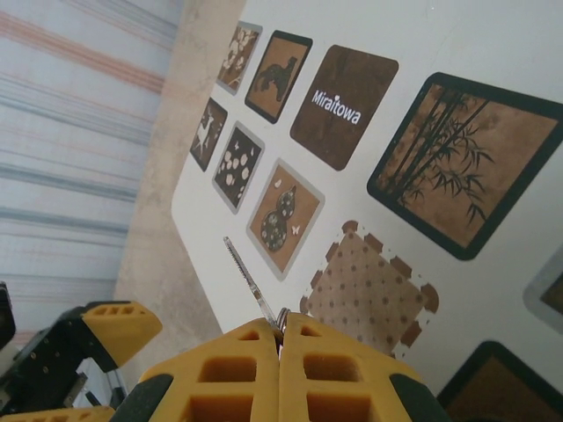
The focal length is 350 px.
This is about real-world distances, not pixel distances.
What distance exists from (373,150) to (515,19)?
46mm

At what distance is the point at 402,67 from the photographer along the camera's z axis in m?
0.11

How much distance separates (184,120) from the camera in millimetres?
505

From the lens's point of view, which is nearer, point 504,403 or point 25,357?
point 504,403

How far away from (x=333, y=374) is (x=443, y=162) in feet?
0.19

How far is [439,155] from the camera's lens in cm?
9.1

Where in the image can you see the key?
(246, 275)

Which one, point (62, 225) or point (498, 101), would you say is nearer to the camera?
point (498, 101)

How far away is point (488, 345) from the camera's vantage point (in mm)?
75

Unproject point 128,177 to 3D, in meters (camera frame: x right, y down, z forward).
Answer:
(-0.297, -0.063, 0.682)

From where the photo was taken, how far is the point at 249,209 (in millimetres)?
161

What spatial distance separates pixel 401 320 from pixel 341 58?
94 mm

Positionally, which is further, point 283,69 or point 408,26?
point 283,69

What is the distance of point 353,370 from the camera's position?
0.07 metres

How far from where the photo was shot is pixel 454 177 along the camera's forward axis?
3.42 inches

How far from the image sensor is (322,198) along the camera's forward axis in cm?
12.4

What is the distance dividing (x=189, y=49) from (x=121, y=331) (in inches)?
17.06

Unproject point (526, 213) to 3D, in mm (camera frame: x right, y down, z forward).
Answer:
(53, 1, 73)
